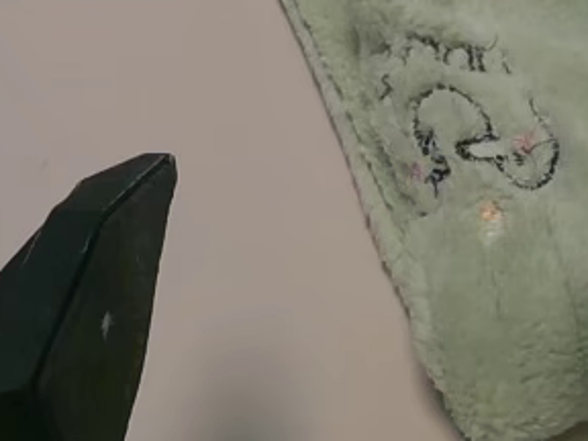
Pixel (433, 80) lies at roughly 19.0 centimeters from the camera.
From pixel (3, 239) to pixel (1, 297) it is 9.9 centimeters.
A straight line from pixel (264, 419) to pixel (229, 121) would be 7.7 centimeters long.
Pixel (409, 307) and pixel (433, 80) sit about 5.4 centimeters from each other.
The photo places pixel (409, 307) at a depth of 18.0 centimeters.
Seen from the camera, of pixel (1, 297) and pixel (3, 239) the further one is pixel (3, 239).
